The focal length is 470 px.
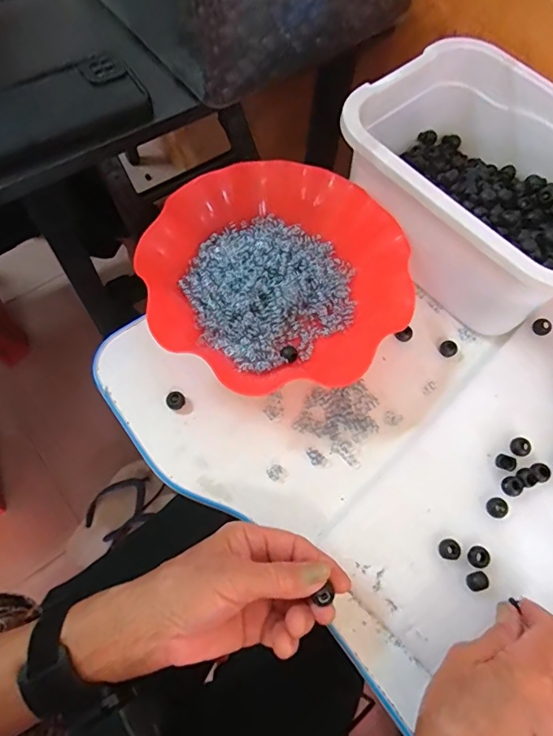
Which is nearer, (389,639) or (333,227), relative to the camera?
(389,639)

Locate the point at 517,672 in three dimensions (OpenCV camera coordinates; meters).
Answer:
(0.141, 0.178, 0.278)

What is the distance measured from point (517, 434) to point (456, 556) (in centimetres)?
11.8

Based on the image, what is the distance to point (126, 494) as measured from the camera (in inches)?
38.80

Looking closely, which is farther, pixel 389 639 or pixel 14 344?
pixel 14 344

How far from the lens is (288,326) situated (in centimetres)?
43.7

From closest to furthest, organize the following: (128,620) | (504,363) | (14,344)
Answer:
(128,620) < (504,363) < (14,344)

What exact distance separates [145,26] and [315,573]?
0.512 meters

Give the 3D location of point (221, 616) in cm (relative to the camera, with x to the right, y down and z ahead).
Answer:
(-3.4, 15.3, 29.2)

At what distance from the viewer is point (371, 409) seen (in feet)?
1.364

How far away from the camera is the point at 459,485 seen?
38.5 cm

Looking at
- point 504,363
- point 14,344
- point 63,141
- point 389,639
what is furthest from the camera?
point 14,344

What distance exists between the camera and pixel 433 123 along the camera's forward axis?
1.673 feet

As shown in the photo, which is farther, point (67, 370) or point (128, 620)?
point (67, 370)

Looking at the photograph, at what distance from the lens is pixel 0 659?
293mm

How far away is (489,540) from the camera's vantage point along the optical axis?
0.367 meters

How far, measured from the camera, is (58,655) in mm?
290

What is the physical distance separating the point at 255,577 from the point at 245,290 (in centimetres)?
24.3

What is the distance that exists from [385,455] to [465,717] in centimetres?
18.0

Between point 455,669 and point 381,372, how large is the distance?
23.1 cm

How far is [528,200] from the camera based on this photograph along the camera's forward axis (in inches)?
17.91

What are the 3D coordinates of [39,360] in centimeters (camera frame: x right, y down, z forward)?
(-55.0, -1.8, 110.2)

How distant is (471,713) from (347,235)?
1.227 ft
